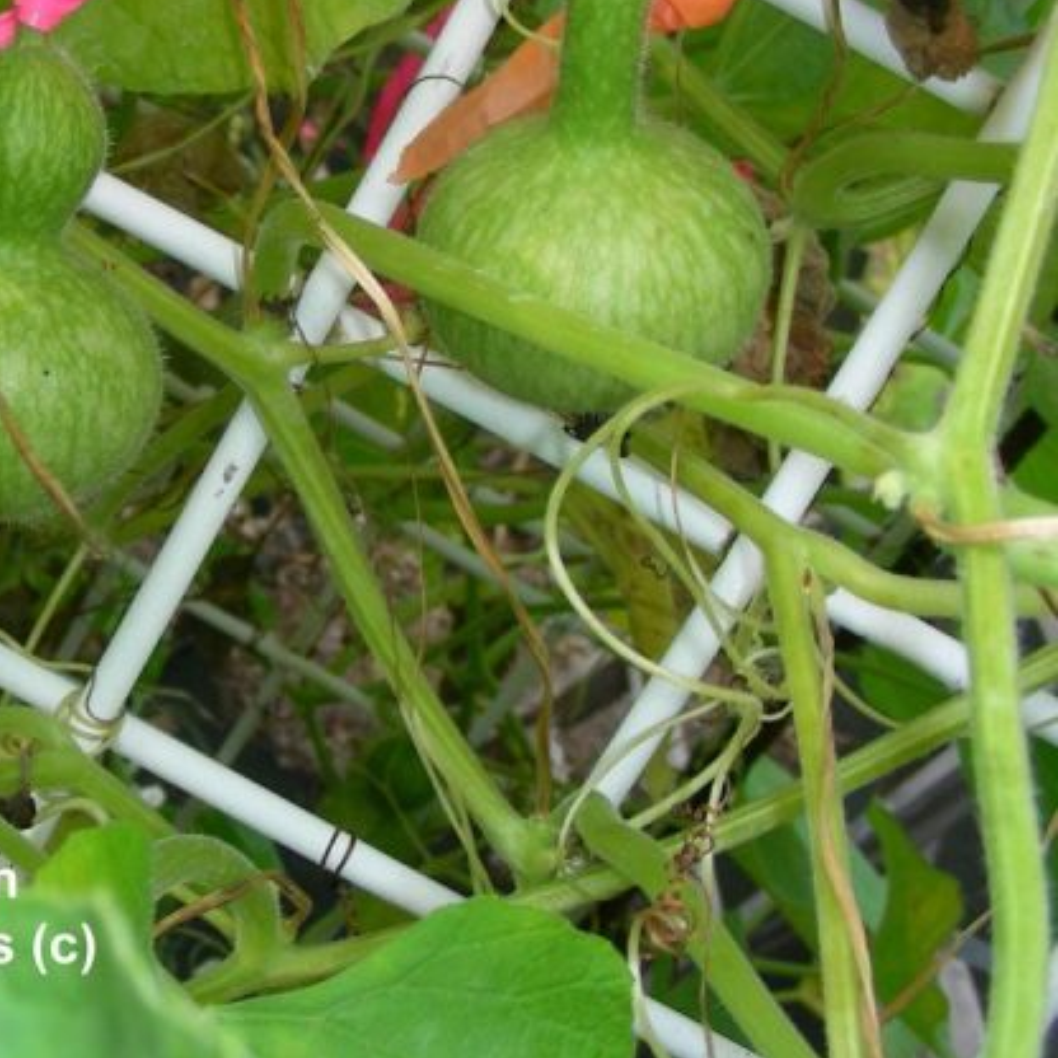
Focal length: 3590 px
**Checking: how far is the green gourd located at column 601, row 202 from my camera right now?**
31.6 inches

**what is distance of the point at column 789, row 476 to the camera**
34.2 inches

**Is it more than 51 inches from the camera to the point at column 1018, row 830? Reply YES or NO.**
NO

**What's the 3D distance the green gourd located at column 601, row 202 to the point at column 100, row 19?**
6.6 inches

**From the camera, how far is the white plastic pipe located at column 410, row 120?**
34.2 inches

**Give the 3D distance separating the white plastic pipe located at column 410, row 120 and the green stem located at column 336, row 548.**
4.1 inches

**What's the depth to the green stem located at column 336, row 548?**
33.9 inches

